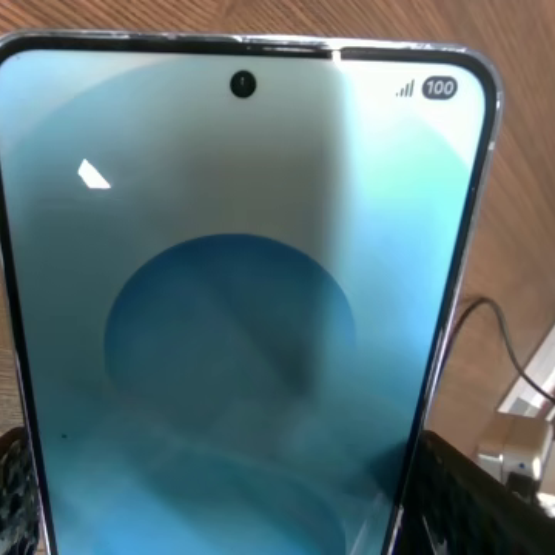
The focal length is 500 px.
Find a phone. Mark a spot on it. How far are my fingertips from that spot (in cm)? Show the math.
Where the fingertips would meet: at (217, 455), depth ≈ 9.5 cm
Phone: at (233, 176), depth ≈ 6.5 cm
Ahead = object depth - fingertip depth = 6.5 - 9.5 = -3.0 cm
Right of the fingertips ≈ 0.2 cm
Down from the fingertips ≈ -4.7 cm
Total distance = sqrt(ahead^2 + right^2 + down^2) = sqrt((-3.0)^2 + 0.2^2 + (-4.7)^2) = 5.6 cm
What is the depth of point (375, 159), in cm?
6.4
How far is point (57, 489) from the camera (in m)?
0.08
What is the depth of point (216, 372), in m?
0.08
